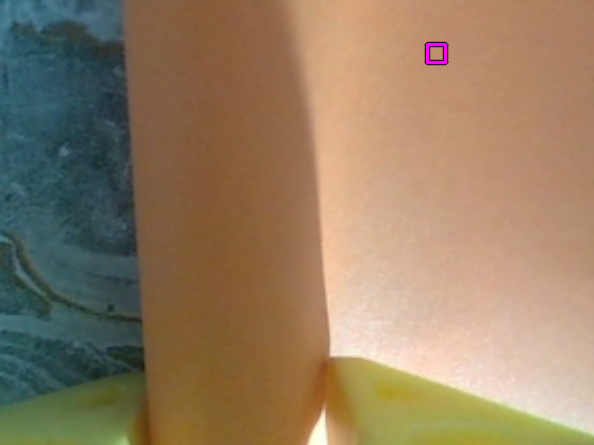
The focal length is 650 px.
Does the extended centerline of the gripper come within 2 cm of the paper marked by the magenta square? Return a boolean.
False
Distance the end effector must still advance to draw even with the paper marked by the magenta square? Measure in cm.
About 0.7 cm
